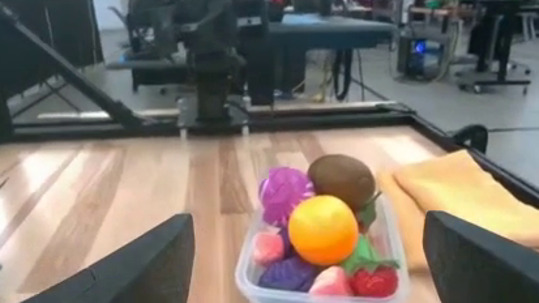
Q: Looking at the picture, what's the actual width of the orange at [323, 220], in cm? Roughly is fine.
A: 5
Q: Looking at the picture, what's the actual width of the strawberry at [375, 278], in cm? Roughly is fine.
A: 3
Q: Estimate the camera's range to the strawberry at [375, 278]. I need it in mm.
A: 277
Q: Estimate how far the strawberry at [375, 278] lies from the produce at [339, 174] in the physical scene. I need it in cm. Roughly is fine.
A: 11
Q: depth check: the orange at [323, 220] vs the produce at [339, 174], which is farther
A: produce
